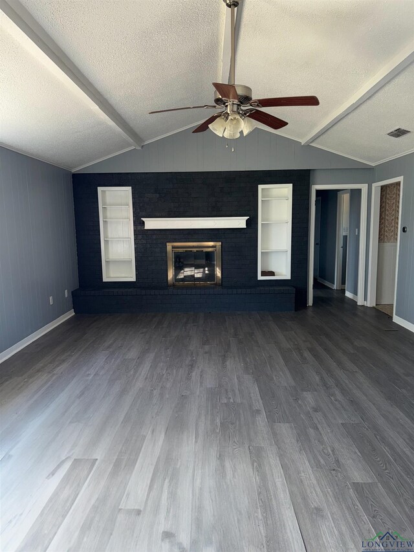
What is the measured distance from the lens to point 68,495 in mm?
1856

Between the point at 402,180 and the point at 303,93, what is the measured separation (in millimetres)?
2162

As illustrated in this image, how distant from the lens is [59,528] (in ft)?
5.42

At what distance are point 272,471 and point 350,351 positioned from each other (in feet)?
7.67

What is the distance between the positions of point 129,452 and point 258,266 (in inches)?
168

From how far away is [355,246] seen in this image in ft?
21.0

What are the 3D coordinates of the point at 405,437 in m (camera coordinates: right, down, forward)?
(1.40, 1.14, 2.31)

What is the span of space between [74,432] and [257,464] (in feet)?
4.44

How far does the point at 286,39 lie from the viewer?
9.36ft

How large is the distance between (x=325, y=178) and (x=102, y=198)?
4.01 meters

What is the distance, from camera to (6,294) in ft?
12.7

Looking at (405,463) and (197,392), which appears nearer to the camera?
(405,463)

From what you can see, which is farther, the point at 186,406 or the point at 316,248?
the point at 316,248

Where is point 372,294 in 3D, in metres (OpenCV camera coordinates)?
(3.02, 0.33, 6.00)

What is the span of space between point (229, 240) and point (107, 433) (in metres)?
4.09

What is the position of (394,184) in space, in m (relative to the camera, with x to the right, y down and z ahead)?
(3.17, -1.56, 5.56)

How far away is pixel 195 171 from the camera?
5.76m

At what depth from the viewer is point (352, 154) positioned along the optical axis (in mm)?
5516

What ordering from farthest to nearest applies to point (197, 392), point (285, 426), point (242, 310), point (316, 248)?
point (316, 248)
point (242, 310)
point (197, 392)
point (285, 426)

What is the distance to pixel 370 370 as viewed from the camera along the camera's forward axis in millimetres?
3402

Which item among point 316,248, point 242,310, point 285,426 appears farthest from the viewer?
point 316,248

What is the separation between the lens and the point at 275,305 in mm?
5727

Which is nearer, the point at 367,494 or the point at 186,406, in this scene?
the point at 367,494
